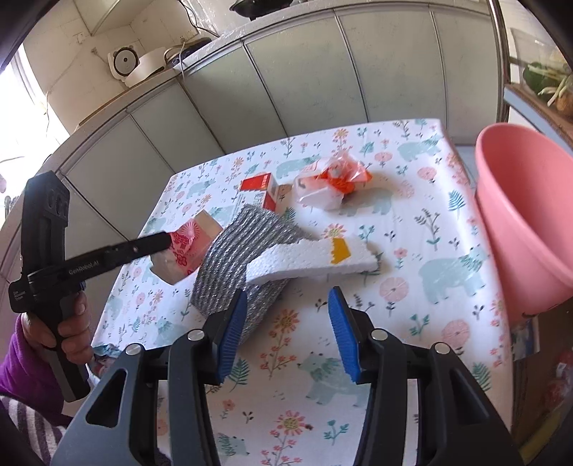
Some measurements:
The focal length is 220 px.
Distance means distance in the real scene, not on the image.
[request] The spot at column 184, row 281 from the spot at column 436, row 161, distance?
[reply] Approximately 327 millimeters.
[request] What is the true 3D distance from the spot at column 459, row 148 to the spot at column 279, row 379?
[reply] Approximately 1224 millimeters.
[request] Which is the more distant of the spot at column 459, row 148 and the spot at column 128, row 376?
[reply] The spot at column 459, row 148.
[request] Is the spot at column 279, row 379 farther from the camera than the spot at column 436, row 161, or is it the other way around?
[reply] The spot at column 436, row 161.
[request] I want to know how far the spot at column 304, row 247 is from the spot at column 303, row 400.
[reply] Approximately 116 millimeters.
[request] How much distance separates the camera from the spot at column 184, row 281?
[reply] Approximately 240 millimeters.
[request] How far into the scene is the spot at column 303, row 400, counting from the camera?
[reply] Approximately 124 millimeters.
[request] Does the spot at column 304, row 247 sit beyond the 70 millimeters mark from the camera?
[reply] Yes.
